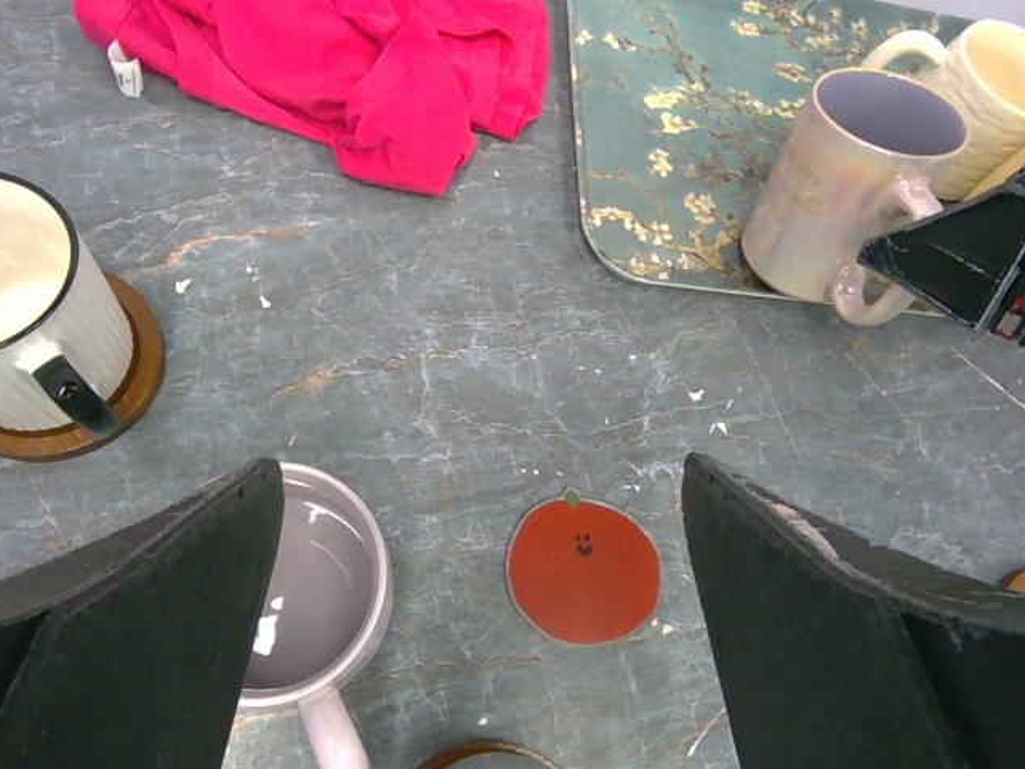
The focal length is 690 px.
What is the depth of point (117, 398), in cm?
35.1
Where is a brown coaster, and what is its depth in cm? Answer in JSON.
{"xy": [50, 444], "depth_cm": 33.8}
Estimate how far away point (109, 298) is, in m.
0.325
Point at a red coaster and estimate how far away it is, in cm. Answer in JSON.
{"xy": [583, 561], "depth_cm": 38.0}
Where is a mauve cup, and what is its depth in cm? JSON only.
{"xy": [329, 601], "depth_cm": 34.3}
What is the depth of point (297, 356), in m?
0.395
